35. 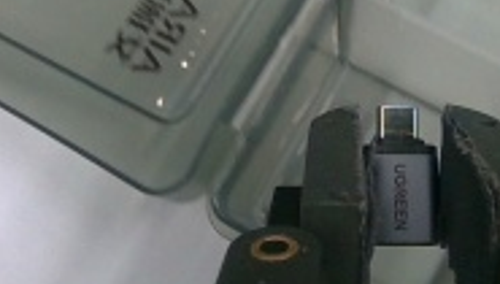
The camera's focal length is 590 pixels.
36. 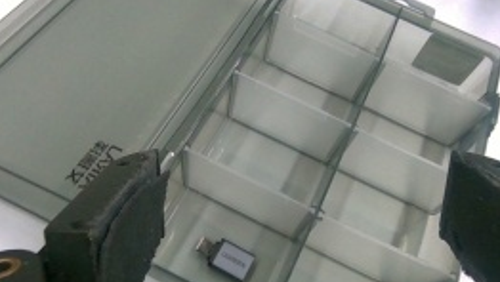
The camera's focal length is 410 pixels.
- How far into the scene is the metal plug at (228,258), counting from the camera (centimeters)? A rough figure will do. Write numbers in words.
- nineteen centimetres
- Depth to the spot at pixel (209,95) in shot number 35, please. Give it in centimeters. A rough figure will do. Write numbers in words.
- fourteen centimetres
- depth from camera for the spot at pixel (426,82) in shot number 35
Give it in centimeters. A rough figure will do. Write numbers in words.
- thirteen centimetres
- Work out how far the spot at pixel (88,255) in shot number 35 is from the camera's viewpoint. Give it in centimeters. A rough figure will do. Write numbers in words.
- fifteen centimetres
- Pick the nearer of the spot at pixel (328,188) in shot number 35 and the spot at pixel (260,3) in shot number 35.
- the spot at pixel (328,188) in shot number 35
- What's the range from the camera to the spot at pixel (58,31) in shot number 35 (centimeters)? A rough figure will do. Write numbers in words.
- sixteen centimetres
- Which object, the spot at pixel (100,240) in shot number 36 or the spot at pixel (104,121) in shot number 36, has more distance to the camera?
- the spot at pixel (104,121) in shot number 36
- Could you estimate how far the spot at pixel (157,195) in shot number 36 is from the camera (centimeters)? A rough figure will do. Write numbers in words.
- nine centimetres
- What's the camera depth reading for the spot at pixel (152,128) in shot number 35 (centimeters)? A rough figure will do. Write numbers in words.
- fourteen centimetres
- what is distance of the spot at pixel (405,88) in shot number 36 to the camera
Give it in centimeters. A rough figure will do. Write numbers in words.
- twenty-two centimetres
